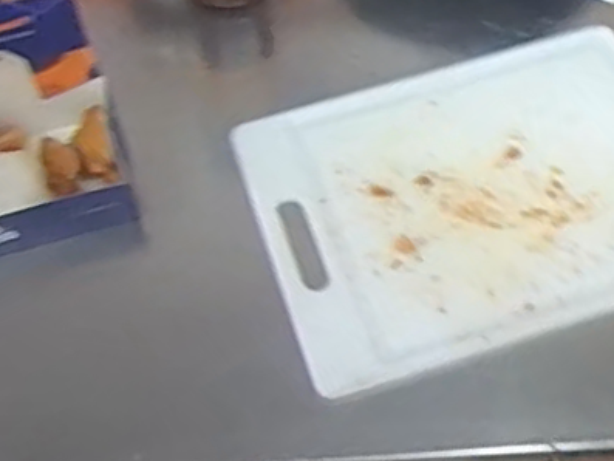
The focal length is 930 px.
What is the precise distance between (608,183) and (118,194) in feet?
1.260

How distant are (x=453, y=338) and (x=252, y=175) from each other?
20.8cm

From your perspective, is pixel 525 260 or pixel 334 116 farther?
pixel 334 116

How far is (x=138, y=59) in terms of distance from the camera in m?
1.322

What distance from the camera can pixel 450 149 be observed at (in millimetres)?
761

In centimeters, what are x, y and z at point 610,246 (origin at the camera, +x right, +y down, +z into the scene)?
(22.8, 1.2, 71.5)

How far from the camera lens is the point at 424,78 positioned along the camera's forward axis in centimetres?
79.6

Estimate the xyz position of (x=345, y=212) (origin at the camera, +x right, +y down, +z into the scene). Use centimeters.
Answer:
(3.1, -1.4, 74.2)

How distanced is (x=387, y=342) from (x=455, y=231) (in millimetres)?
105

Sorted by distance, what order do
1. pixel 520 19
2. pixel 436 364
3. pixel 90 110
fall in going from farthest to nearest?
pixel 520 19 > pixel 90 110 > pixel 436 364

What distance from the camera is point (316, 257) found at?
28.46 inches

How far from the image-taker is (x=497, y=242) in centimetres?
72.0

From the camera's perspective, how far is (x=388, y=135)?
30.35 inches

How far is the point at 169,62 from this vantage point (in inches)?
51.86

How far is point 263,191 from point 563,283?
242mm

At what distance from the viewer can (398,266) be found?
71.6 centimetres

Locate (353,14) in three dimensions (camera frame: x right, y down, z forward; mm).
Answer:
(44, -203, 869)

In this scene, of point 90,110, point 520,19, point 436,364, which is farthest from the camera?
point 520,19

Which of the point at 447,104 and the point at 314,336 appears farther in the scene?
the point at 447,104

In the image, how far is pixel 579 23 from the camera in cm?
83.6

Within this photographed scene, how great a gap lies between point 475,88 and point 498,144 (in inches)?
2.44

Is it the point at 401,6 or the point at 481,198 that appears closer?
the point at 481,198

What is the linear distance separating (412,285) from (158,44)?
0.715 meters
